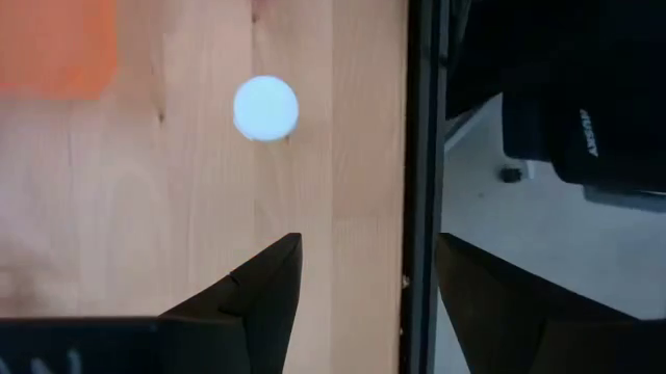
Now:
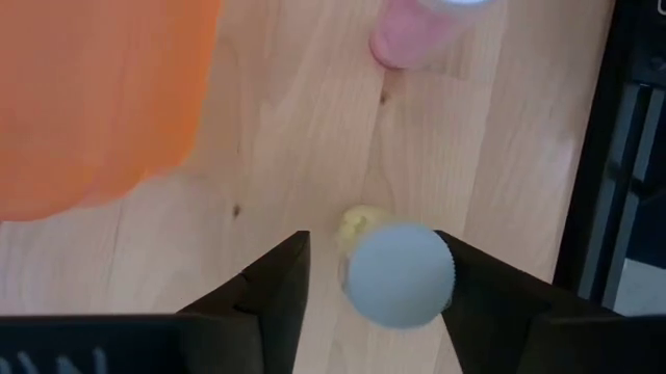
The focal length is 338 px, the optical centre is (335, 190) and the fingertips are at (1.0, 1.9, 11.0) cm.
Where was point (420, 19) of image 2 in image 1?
out of view
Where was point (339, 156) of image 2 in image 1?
[230, 66]
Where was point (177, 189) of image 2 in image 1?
[111, 107]
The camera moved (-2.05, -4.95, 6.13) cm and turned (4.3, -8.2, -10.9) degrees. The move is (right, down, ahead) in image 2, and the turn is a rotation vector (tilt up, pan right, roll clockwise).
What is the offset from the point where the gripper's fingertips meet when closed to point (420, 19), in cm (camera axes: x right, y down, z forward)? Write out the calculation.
Match in image 1: out of view, so can't triangulate
Depth ≈ 9.1 cm
Right of the camera = (x − centre x) × depth ÷ focal length = (420 − 335) × 9.1 ÷ 338 = 2.3 cm
Down from the camera = (y − centre y) × depth ÷ focal length = (19 − 190) × 9.1 ÷ 338 = -4.6 cm
From the fingertips = (right, down, depth) − fingertips = (2.3, -4.6, 9.1) − (1.0, 1.9, 11.0) = (1.3, -6.5, -1.9) cm
Would closing now pinch that exact spot? no
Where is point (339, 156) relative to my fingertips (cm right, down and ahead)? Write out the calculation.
Match in image 1: (230, 66)
Lens distortion: small
With the camera's turn undone = (230, 66) rotated by (-4.3, 8.2, 10.9) degrees = (304, 85)
Parallax in y = 85 − 156 = -71 px
Pixels from centre = 85 − 190 = -105 px
Depth = (focal length × move down − pixels from centre × move ahead) ÷ parallax = (338 × (-4.95) − (-105) × 6.13) ÷ (-71) = (-1673.1 − (-643.65)) ÷ (-71) = -1029.45 ÷ (-71) = 14.5 cm
Right of the camera = (x − centre x) × depth ÷ focal length = (339 − 335) × 14.5 ÷ 338 = 0.2 cm
Down from the camera = (y − centre y) × depth ÷ focal length = (156 − 190) × 14.5 ÷ 338 = -1.5 cm
From the fingertips = (right, down, depth) − fingertips = (0.2, -1.5, 14.5) − (1.0, 1.9, 11.0) = (-0.8, -3.4, 3.5) cm
Would closing now pinch that exact spot? no
